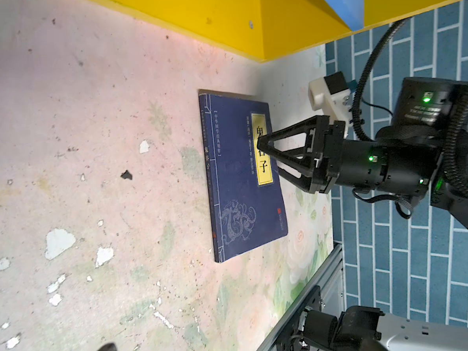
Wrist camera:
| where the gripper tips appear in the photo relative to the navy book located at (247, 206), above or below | Below |
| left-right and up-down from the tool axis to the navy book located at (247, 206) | Right: 1.0 cm, down: 8.5 cm |
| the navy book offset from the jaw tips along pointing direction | 24.6 cm |
